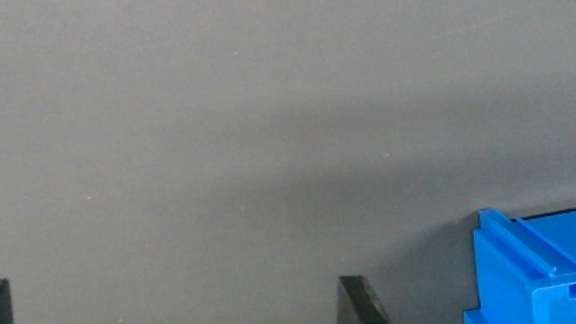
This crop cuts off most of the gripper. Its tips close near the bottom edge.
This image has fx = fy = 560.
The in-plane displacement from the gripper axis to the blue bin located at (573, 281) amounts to 293 mm right and 100 mm down.
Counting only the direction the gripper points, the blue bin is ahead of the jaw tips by 261 mm.
